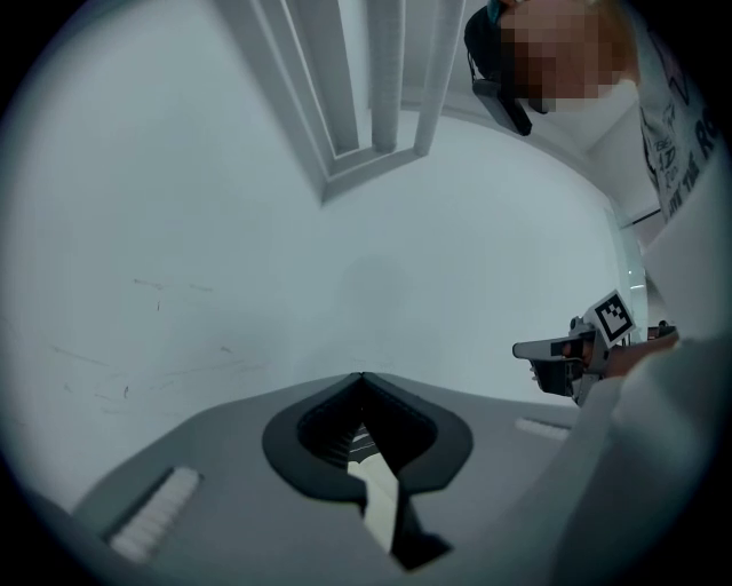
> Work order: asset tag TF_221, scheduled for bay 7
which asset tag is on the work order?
The asset tag is TF_221.
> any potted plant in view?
No, there's no potted plant in view.
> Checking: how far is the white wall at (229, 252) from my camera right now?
33.6 cm
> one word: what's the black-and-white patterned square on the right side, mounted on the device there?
Marker
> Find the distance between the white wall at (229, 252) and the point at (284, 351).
43.8 cm
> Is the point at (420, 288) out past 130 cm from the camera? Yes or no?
No
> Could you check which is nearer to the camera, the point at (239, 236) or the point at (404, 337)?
The point at (239, 236)
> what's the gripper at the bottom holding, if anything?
nothing obvious, looks empty
